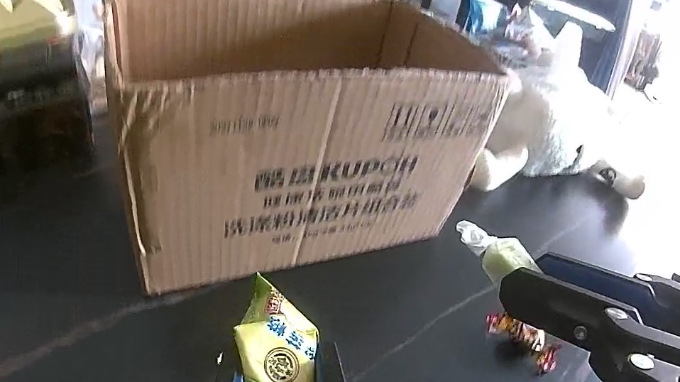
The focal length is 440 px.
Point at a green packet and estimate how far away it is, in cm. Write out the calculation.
Pixel: (275, 336)
Edges: (238, 353), (315, 355)
Apparent size = sqrt((315 - 238)**2 + (355 - 353)**2) = 77 px
True size ~ 2.1 cm
Distance from the camera = focal length * true size / apparent size = 440 * 2.1 / 77 = 12.0 cm
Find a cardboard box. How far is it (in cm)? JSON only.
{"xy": [286, 128], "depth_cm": 20.5}
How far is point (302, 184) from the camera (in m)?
0.239
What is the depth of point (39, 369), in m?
0.228
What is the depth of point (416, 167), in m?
0.260
